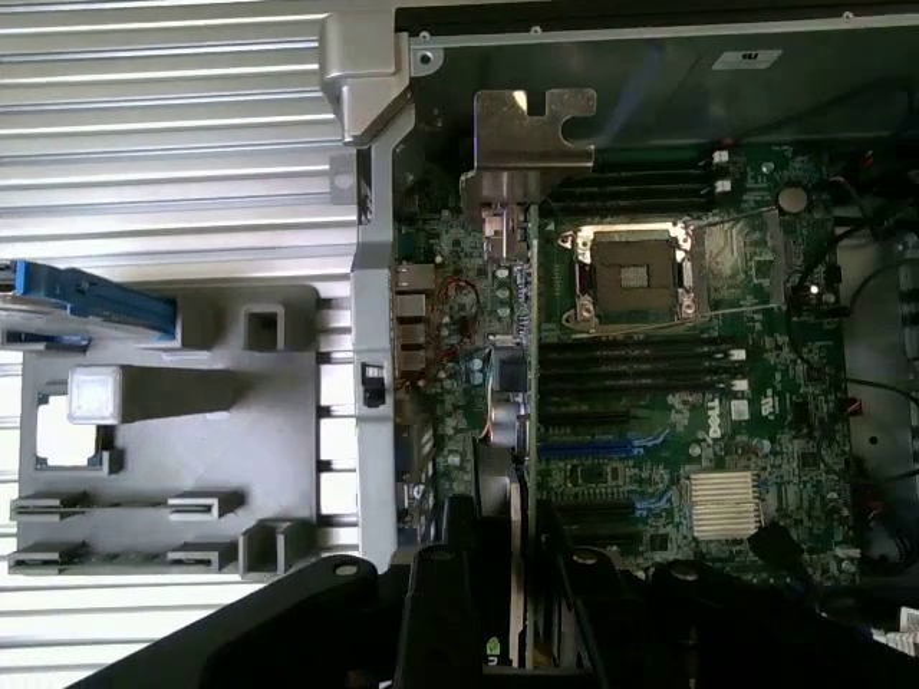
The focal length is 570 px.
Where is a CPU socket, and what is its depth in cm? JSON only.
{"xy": [636, 269], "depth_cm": 38.9}
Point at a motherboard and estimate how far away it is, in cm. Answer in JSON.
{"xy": [633, 345], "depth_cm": 38.5}
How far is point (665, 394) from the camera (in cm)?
38.4
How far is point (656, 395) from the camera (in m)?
0.384
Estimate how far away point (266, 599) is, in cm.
9.2
